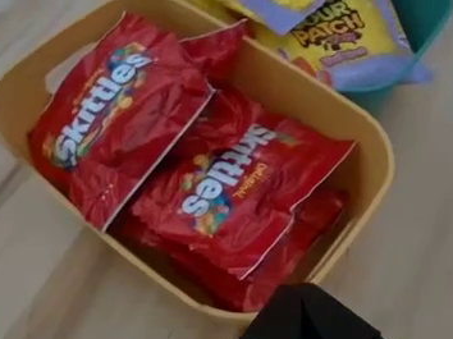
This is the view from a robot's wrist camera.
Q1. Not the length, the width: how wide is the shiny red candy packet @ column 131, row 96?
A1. The estimated width of the shiny red candy packet @ column 131, row 96 is 3.1 inches.

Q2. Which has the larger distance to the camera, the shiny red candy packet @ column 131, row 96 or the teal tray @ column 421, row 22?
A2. When the shiny red candy packet @ column 131, row 96 and the teal tray @ column 421, row 22 are compared by camera distance, the farther is the teal tray.

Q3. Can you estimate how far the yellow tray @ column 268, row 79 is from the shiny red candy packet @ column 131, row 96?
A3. Straight-line distance, the shiny red candy packet @ column 131, row 96 to the yellow tray @ column 268, row 79: 2.4 inches.

